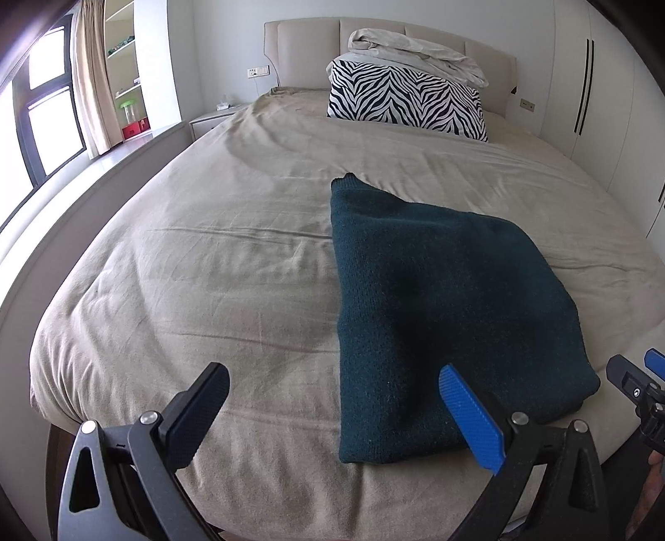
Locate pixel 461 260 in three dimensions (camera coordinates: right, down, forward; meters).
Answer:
(0.122, -0.011, 0.222)

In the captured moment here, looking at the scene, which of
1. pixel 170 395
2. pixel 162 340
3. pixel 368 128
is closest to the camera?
pixel 170 395

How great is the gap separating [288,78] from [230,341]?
202.2 cm

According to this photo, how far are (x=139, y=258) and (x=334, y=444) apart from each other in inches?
12.83

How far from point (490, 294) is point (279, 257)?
0.217 metres

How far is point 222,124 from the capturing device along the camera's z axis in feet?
2.694

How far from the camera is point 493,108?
1538 millimetres

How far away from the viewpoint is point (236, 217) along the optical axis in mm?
328

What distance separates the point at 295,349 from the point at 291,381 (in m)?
0.028

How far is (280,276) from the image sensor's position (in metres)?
0.255

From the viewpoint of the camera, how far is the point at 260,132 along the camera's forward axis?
0.641m

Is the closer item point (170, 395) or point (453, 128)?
point (170, 395)

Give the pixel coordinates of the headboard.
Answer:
[303,54]

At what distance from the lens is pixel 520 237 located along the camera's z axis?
10.18 inches

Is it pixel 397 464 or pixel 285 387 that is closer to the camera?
pixel 397 464

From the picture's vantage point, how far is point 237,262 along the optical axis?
26.8 centimetres

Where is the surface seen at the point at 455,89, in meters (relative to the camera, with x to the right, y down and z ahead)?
(0.492, -0.739, 0.749)

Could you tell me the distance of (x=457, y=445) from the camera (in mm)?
120
